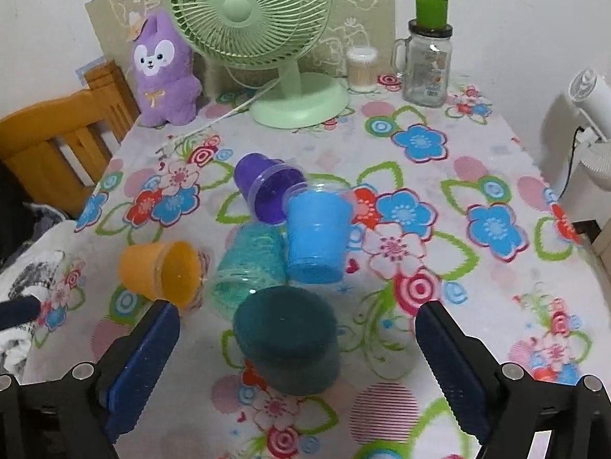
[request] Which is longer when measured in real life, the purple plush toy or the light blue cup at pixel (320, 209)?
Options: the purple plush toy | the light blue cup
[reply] the purple plush toy
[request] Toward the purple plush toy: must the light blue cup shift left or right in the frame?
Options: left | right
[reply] left
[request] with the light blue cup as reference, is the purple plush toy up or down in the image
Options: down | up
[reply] up
